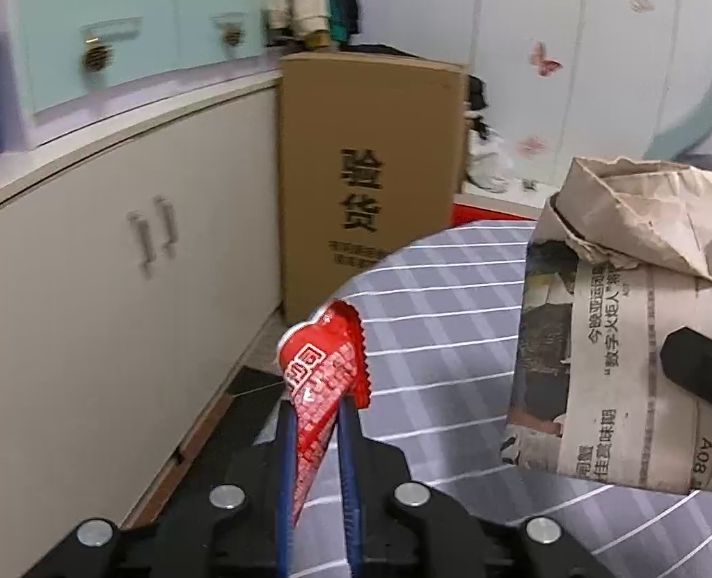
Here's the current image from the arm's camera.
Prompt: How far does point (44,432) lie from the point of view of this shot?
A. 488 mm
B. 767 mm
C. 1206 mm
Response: A

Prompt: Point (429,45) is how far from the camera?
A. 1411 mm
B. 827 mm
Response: A

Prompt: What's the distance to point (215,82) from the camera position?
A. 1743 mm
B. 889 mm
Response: B

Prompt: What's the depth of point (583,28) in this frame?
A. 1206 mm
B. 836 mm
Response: A

